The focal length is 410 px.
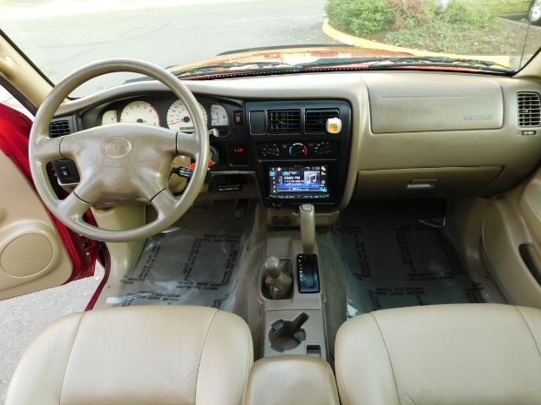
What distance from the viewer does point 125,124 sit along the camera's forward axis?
4.24ft

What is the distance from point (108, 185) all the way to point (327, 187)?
2.96 feet

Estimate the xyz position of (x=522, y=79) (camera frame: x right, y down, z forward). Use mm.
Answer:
(1000, -488, 1630)

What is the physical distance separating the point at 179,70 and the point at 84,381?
1217 mm

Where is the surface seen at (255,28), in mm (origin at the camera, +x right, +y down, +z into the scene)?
(-67, -792, 1869)

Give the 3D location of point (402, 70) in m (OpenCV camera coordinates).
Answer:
(0.56, -0.56, 1.72)

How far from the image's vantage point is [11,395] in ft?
3.74

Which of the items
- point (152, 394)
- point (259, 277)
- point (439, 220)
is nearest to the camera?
point (152, 394)

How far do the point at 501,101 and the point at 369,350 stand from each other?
3.59ft

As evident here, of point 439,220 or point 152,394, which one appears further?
point 439,220

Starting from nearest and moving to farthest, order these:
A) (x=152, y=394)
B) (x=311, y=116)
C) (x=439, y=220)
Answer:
1. (x=152, y=394)
2. (x=311, y=116)
3. (x=439, y=220)

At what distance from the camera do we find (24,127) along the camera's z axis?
1728 millimetres

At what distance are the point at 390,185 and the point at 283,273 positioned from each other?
636 millimetres

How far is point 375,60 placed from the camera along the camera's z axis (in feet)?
5.59

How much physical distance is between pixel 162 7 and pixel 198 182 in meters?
1.23

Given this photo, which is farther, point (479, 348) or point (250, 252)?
point (250, 252)

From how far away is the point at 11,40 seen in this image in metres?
1.58

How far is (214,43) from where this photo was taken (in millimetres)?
1897

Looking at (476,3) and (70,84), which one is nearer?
(70,84)

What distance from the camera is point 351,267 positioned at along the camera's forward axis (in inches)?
87.1

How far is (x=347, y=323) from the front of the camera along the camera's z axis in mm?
1289

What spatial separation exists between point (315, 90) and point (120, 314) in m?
1.04

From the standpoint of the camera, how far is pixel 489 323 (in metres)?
1.21
